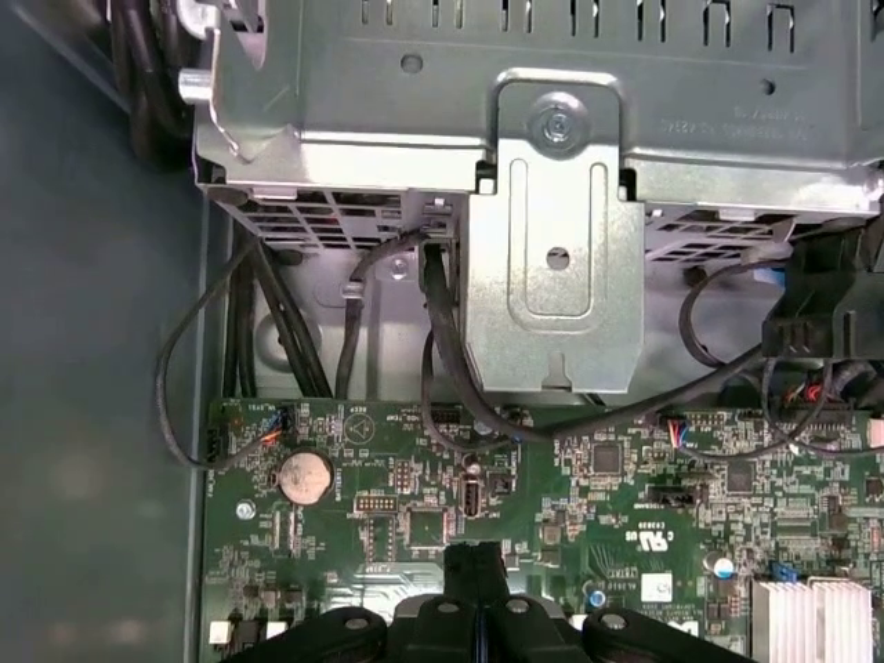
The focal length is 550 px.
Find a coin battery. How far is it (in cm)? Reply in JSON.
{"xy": [305, 477], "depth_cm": 21.4}
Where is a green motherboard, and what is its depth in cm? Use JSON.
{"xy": [594, 477], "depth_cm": 22.7}
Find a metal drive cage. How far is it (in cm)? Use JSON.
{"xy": [553, 264], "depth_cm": 14.9}
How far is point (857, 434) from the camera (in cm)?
23.5
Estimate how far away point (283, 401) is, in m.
0.22
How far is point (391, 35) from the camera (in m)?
0.15
